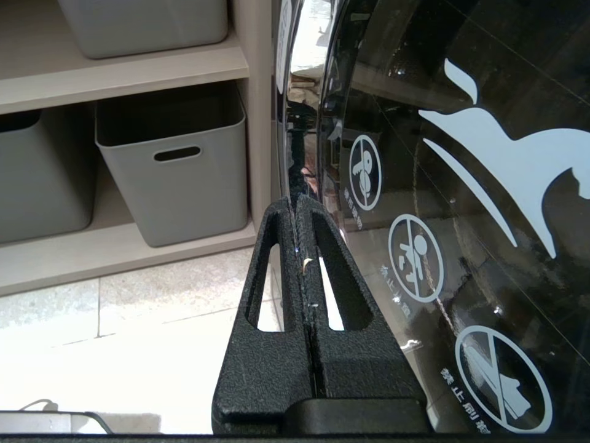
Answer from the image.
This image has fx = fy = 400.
> Depth comparison between pixel column 507, row 75 and pixel column 8, row 291: which is farther?
pixel column 8, row 291
> Does pixel column 73, row 204 appear closer to the camera than pixel column 197, row 163 in this picture?
No
> Depth estimate for pixel column 441, row 133, please. I need it in cm.
19.9
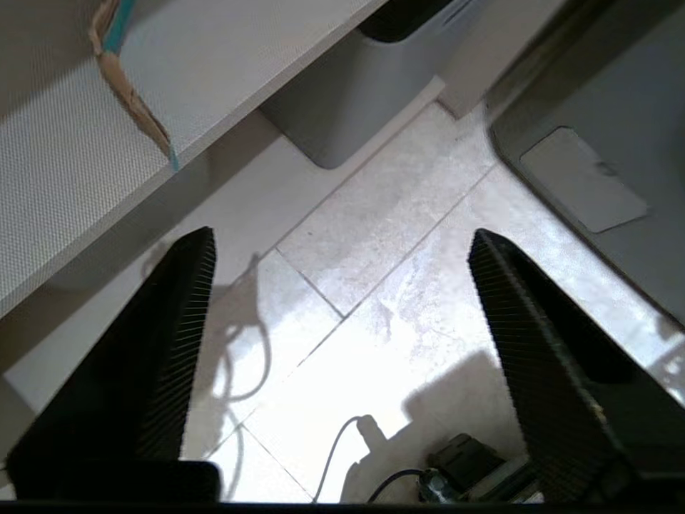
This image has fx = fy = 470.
> Depth comparison between pixel column 470, row 116 and pixel column 375, row 348: which is farther?
pixel column 470, row 116
> Does pixel column 173, row 157 appear closer to the camera than pixel column 285, row 132 in this picture?
Yes
> Depth estimate for pixel column 514, row 444, please. I need it in cm.
68.7
